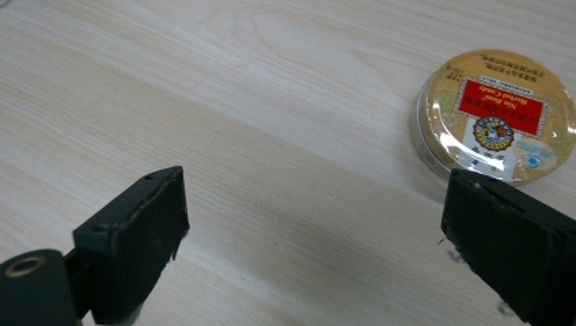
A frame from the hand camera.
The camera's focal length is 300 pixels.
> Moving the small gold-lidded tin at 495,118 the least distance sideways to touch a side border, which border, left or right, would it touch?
right
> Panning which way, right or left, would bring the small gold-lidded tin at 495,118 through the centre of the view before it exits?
right
